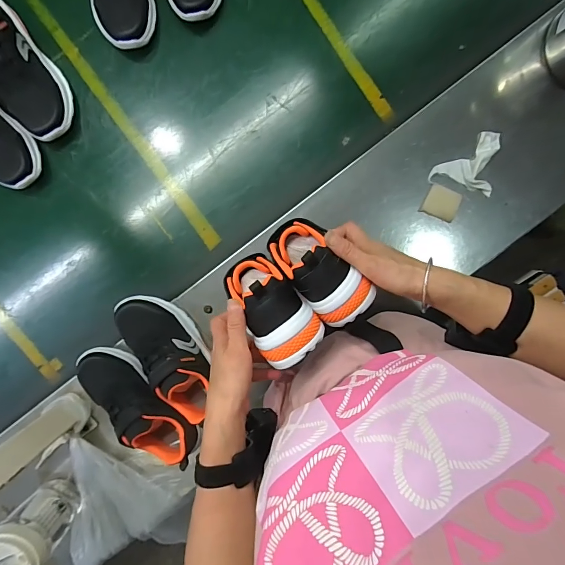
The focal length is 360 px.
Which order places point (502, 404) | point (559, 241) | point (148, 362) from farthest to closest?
point (559, 241), point (148, 362), point (502, 404)

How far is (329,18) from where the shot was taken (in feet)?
1.925

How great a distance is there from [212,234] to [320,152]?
0.222m

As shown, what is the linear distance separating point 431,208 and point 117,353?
0.548 meters

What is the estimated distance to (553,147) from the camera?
58.8 centimetres

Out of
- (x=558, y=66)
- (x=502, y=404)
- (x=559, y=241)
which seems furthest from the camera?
(x=559, y=241)

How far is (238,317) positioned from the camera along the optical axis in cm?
38.7

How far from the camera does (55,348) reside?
0.619m

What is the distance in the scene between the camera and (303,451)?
28.5cm

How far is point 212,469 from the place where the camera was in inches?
14.38

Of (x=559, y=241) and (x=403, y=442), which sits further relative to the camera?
(x=559, y=241)

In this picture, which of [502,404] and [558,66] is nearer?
[502,404]

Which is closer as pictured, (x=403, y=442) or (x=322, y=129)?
(x=403, y=442)

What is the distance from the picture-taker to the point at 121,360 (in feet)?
1.807

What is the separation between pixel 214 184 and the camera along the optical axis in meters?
0.602

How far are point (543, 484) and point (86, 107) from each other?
0.713 meters

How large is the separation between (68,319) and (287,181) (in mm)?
432

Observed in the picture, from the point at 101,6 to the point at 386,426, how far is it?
26.43 inches

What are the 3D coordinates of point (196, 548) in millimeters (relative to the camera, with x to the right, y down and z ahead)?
(-83, 256, 346)

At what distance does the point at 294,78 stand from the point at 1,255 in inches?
22.01

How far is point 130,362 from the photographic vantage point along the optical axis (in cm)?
55.9

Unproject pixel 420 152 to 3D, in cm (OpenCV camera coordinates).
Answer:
(22.3, -21.0, 58.0)

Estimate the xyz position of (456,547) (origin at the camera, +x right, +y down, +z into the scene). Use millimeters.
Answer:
(92, 140, 186)
